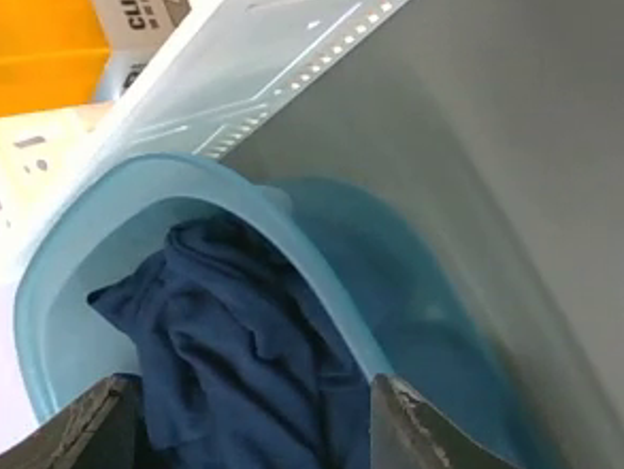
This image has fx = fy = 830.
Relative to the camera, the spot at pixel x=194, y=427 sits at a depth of 34.8 cm.
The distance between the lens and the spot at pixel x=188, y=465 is 36.8 cm.
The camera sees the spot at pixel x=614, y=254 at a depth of 24.0 cm.
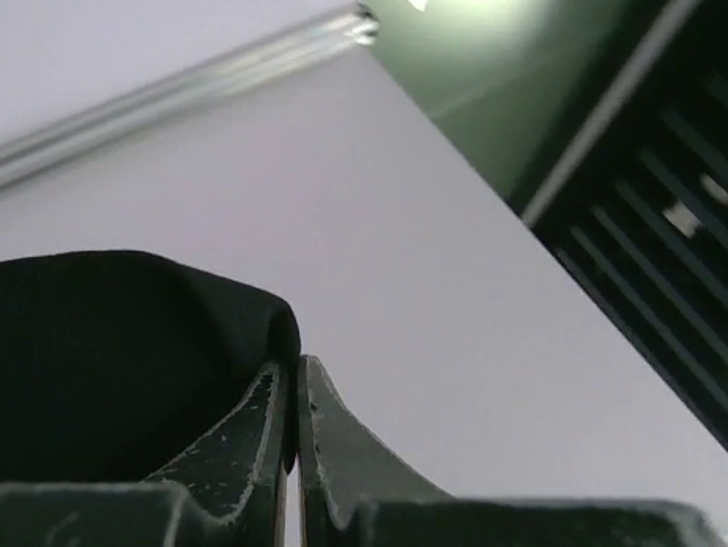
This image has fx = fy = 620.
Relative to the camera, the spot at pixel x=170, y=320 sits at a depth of 17.6 cm.
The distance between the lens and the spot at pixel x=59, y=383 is 17.9 cm.
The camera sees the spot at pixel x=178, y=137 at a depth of 58.2 cm.
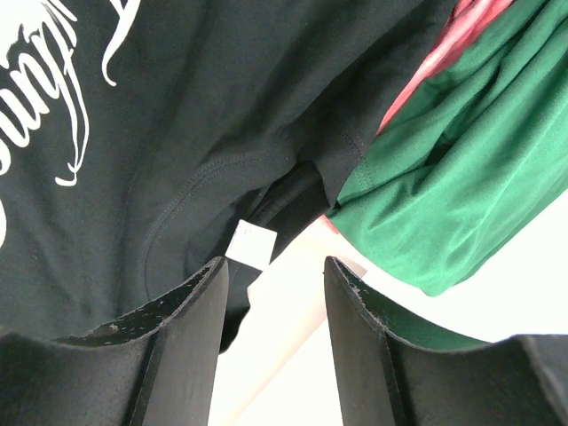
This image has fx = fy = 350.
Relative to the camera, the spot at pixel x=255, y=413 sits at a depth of 39.4 cm.
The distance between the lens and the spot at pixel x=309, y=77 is 17.6 cm.
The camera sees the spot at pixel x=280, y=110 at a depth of 18.0 cm.
